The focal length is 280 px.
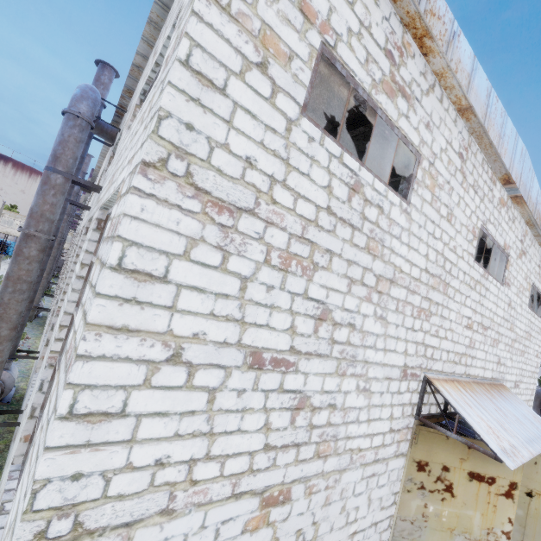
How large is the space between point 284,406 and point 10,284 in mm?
7156

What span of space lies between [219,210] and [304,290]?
1578mm

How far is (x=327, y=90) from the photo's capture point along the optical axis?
20.0 feet

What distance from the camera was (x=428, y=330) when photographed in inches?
237

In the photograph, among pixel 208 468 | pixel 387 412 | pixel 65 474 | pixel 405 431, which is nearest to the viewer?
pixel 65 474

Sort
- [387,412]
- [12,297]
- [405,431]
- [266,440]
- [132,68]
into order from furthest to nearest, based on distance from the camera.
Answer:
[132,68], [12,297], [405,431], [387,412], [266,440]

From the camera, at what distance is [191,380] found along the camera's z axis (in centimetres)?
291

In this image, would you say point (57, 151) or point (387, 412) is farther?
point (57, 151)

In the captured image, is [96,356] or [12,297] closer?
[96,356]

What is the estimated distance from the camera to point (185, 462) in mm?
2942

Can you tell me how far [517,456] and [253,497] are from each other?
5144mm

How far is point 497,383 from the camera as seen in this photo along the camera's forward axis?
904 cm

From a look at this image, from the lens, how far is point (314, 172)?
3.67m

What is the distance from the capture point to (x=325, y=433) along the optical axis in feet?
14.0

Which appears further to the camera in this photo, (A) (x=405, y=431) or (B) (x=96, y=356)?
(A) (x=405, y=431)

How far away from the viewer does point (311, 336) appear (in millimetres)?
3908

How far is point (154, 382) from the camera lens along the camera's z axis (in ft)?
8.81

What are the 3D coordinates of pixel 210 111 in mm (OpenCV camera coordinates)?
(-608, -1595, 2769)

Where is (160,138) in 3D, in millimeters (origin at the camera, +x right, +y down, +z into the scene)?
(-1004, -1207, 2524)

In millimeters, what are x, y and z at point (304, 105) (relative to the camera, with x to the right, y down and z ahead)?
(427, -2092, 3498)

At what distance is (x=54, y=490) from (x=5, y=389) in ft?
35.2

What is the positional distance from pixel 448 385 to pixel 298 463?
427 centimetres

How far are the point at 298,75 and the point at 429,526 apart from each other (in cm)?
886
